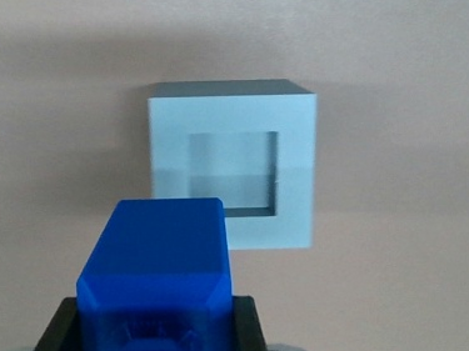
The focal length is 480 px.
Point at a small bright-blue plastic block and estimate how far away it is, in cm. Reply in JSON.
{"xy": [154, 282], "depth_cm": 14.2}
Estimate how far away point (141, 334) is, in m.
0.135
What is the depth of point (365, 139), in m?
0.350
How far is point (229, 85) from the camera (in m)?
0.313
